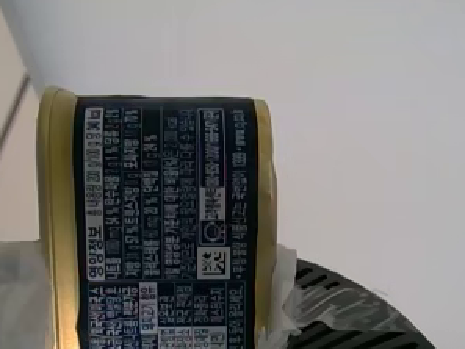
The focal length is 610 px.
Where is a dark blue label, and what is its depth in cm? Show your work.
Position in the image: (166, 179)
Endpoints: (82, 291), (252, 291)
Size in pixels = 252 − 82 = 170 px
Physical size ≈ 3.2 cm
Depth = focal length × physical size / size in pixels = 610 × 3.2 / 170 = 11.5 cm
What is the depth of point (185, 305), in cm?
11.8
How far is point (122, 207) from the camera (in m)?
0.114
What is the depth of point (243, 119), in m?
0.113
